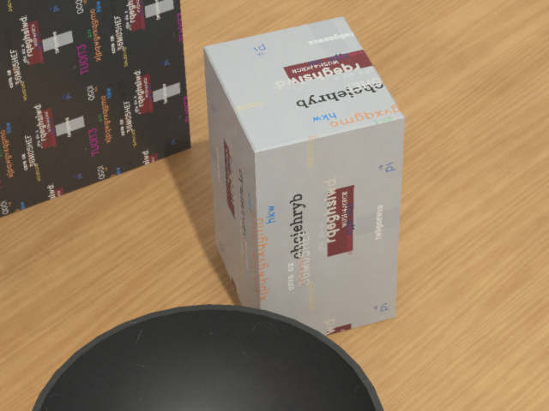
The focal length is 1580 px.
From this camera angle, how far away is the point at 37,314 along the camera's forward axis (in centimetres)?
73.8

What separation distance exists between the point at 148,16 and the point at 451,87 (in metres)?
0.19

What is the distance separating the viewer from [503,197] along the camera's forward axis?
0.79 m

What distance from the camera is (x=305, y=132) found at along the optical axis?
64.1 cm

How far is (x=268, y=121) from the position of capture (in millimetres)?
646

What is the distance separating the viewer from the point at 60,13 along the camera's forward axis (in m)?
0.72

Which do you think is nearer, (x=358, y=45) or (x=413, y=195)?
(x=358, y=45)

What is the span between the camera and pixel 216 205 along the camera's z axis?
0.74 metres

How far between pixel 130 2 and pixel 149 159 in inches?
3.94

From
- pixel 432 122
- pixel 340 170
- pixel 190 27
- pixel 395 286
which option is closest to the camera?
pixel 340 170

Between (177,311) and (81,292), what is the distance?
0.10 metres

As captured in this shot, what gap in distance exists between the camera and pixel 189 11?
906mm

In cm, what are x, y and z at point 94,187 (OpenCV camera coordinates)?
(-9.1, -0.9, 80.0)

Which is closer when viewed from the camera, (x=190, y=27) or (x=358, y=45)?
(x=358, y=45)

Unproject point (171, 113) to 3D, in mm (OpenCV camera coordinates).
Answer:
(-52, -46, 797)

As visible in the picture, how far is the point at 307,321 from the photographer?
2.339 feet

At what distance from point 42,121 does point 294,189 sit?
16.2 cm
